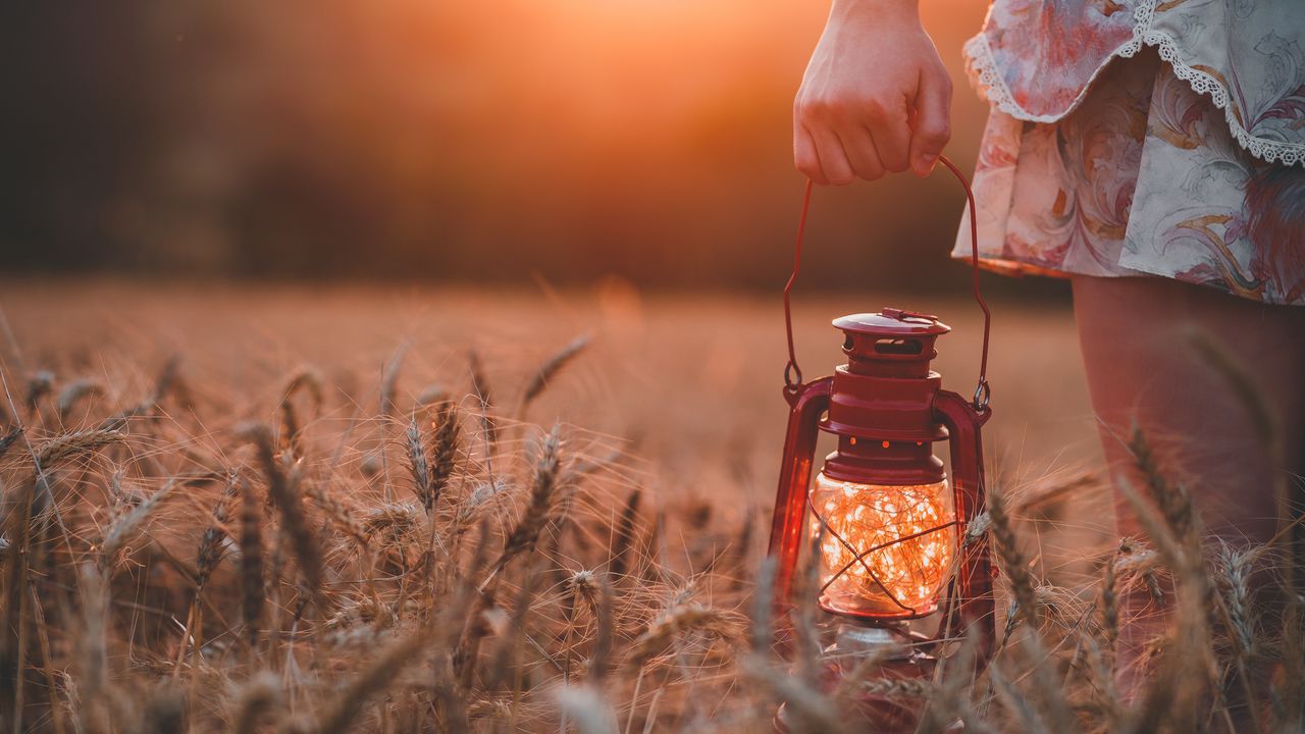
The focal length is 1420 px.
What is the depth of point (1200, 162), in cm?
72.7
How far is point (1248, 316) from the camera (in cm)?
74.9
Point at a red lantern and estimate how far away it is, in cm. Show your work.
Location: (888, 495)
Opposite edges: (810, 186), (903, 726)
Size in pixels = √((903 − 810)² + (726 − 186)²) = 548 px
Real size ≈ 29.5 cm
Distance from the camera = focal length × real size / size in pixels = 1420 × 29.5 / 548 = 76.4 cm
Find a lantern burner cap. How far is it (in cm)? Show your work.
Location: (891, 323)
Opposite edges: (834, 323), (950, 326)
Size in pixels = √((950 − 834)² + (326 − 323)²) = 116 px
Real size ≈ 6.1 cm
Distance from the camera = focal length × real size / size in pixels = 1420 × 6.1 / 116 = 74.7 cm
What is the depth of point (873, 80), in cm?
71.7
